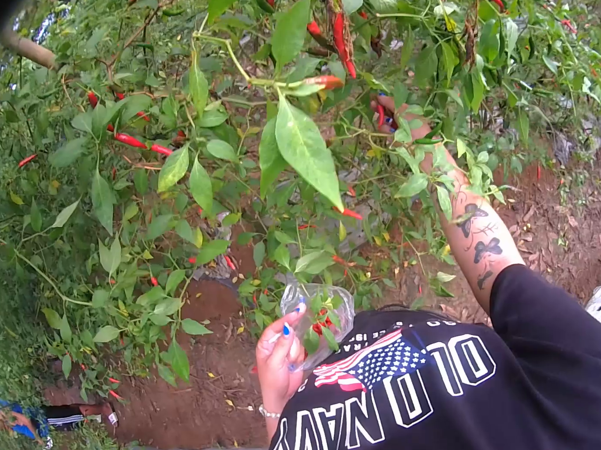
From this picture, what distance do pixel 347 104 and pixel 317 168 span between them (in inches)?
9.62

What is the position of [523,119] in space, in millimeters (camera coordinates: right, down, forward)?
(289, -156, 253)

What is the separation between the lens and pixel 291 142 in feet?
0.37

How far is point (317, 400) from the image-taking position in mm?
226

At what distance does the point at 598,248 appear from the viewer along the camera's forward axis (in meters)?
0.94

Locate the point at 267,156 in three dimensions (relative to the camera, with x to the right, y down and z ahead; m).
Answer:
(-0.015, -0.030, 0.115)

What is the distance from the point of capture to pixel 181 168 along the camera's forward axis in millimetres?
194

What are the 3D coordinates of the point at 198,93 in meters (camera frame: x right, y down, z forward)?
(-0.075, -0.093, 0.165)

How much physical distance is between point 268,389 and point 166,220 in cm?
25.7

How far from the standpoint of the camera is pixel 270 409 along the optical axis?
1.006ft

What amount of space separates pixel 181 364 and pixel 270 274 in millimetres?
330

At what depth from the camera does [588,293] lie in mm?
831

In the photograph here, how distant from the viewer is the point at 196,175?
188 mm

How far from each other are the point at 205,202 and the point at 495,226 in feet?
1.08

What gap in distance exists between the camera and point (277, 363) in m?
0.31

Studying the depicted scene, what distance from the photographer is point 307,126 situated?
11.4 centimetres
